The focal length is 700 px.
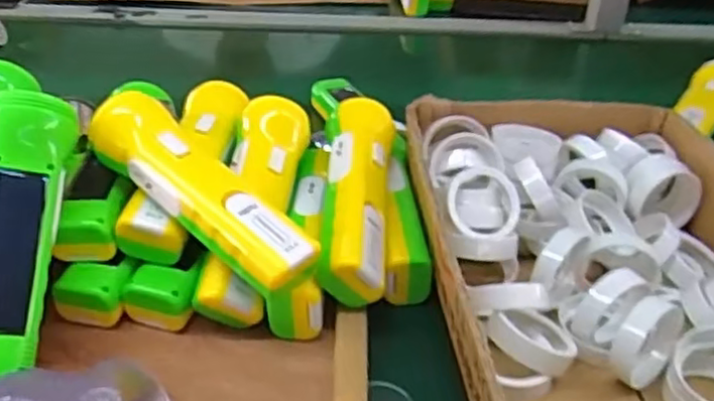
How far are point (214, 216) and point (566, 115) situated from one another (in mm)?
311

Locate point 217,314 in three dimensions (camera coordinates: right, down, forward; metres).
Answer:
(-0.086, 0.071, 0.434)

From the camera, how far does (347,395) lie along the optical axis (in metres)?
0.389

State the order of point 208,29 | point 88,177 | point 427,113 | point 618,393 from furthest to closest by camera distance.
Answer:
point 208,29 > point 427,113 > point 88,177 > point 618,393

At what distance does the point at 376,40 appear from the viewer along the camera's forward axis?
38.32 inches

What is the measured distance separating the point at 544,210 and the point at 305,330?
0.186m

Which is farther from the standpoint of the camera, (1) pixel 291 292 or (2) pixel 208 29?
(2) pixel 208 29

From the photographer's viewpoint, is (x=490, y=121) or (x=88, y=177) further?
(x=490, y=121)

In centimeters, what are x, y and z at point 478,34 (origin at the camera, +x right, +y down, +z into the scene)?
(16.9, -23.1, 97.7)

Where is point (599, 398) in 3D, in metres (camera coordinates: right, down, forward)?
(0.141, 0.115, 0.407)

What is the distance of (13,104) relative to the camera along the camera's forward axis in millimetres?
406

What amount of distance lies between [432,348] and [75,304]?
22.3 cm

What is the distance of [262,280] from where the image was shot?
0.391 m

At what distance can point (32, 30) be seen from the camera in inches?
37.39

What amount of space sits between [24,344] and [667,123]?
49.2cm

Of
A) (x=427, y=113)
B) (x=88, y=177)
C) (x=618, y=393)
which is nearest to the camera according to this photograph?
(x=618, y=393)

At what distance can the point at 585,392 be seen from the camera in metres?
0.409

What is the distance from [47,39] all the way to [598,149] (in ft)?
2.511

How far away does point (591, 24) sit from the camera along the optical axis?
976mm

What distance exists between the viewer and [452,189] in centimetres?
47.6

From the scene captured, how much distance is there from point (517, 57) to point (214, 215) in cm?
69.9

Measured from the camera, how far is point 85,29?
0.951 metres

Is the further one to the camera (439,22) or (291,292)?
(439,22)
